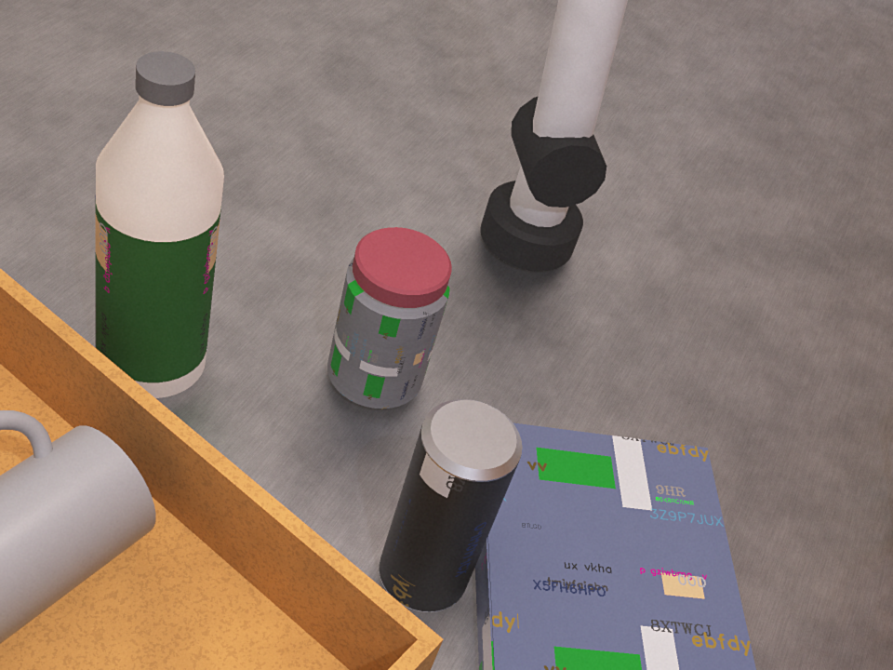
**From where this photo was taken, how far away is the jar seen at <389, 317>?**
roughly 27.7 inches

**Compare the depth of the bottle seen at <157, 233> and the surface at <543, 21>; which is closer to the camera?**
the bottle seen at <157, 233>

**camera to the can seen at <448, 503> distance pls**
roughly 23.4 inches

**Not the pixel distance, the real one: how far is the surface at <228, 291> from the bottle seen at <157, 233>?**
roughly 7.0 inches

